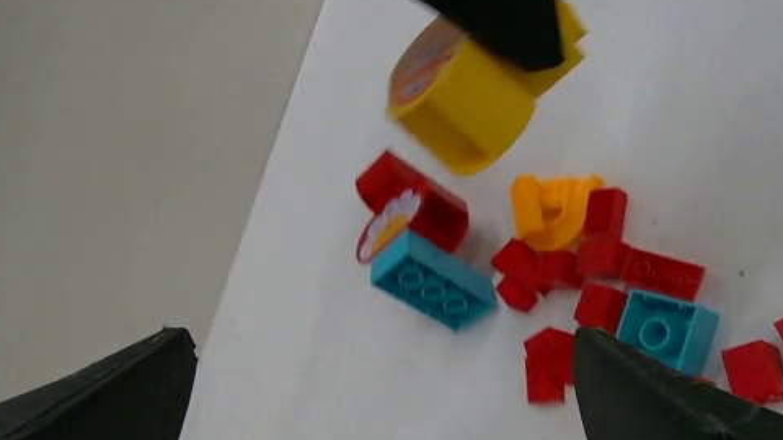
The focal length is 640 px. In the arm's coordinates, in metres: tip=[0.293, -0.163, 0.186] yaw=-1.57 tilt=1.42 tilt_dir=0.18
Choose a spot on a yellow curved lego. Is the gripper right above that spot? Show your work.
Yellow curved lego: pixel (460, 100)
Where the gripper would land: (724, 431)
Error right in the picture ~ 0.009 m, ignoring height (the point only appears left of the landing spot because of the viewpoint)
Error up in the picture ~ 0.079 m
Picture right, in the arm's axes = (cos(yaw), sin(yaw)) = (cos(-1.57), sin(-1.57)) = (0.001, -1.000)
Picture up, in the arm's axes = (-sin(yaw), cos(yaw)) = (1.000, 0.001)
Move = error right * picture right + error up * picture up = 0.009 * (0.001, -1.000) + 0.079 * (1.000, 0.001) = (0.079, -0.009) m
Goal = tip + move = (0.293, -0.163) + (0.079, -0.009) = (0.372, -0.172) m
Length of the move = sqrt(0.079**2 + (-0.009)**2) = 0.080 m
Lined up (within 0.02 m)? 0.080 >= 0.02, so no
